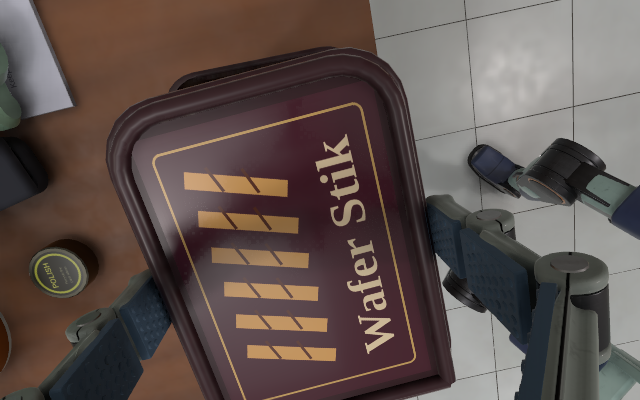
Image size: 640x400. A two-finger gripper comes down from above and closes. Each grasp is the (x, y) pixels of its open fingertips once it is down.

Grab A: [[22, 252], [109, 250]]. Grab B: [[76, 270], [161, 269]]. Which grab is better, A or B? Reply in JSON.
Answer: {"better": "A", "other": "finger_hits_object"}

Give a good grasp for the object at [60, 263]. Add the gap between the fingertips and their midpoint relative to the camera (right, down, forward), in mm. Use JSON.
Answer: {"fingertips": [[38, 237], [97, 292]], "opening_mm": 75, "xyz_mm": [-247, 64, 371]}

